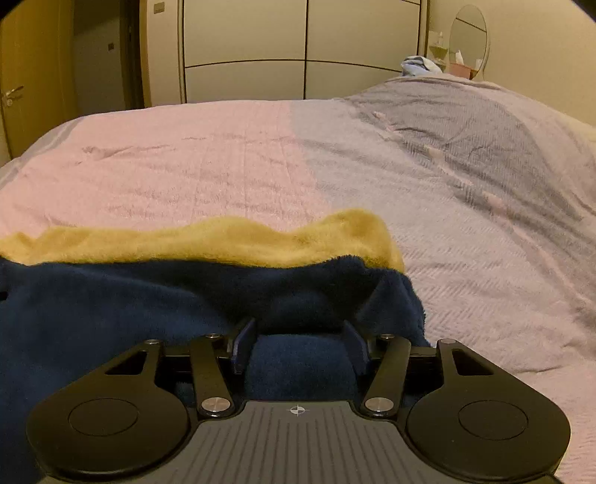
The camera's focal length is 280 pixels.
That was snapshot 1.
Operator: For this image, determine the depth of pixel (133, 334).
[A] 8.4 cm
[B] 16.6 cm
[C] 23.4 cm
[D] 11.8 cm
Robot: [D] 11.8 cm
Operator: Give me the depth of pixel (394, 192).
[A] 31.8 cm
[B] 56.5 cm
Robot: [A] 31.8 cm
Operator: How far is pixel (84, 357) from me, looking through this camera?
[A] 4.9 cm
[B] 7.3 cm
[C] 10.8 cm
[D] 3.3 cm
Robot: [C] 10.8 cm
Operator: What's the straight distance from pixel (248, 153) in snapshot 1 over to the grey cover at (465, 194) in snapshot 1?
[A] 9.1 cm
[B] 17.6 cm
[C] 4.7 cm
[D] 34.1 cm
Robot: [D] 34.1 cm
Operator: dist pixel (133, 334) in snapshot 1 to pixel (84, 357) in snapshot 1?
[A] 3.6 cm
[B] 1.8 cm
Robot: [A] 3.6 cm
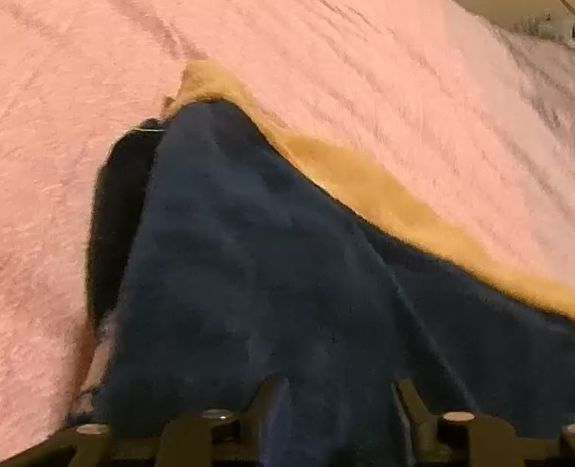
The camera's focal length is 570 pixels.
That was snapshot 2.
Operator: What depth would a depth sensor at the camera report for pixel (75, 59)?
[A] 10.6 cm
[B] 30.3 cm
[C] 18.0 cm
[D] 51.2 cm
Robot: [B] 30.3 cm
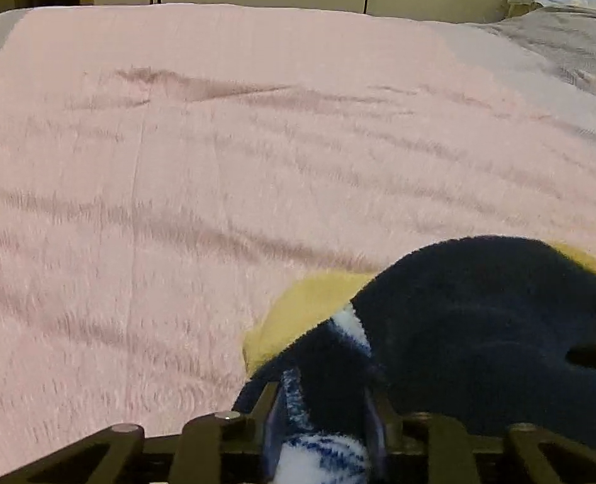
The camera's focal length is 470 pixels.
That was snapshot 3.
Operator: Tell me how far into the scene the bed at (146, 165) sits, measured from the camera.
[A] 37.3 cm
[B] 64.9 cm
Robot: [A] 37.3 cm
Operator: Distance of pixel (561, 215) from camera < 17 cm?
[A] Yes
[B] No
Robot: [B] No
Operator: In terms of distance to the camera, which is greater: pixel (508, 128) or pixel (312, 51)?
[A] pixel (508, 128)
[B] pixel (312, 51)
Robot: [B] pixel (312, 51)
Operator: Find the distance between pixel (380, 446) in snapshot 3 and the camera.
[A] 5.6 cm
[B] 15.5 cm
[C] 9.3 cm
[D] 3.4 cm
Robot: [C] 9.3 cm
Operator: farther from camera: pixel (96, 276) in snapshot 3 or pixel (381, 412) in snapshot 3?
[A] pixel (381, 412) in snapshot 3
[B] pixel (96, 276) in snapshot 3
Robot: [B] pixel (96, 276) in snapshot 3
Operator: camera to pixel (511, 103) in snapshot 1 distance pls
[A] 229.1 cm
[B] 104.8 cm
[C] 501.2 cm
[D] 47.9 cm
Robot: [D] 47.9 cm
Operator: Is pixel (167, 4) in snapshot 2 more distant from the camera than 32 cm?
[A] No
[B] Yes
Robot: [B] Yes
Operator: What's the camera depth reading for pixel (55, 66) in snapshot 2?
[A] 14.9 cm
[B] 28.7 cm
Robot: [B] 28.7 cm
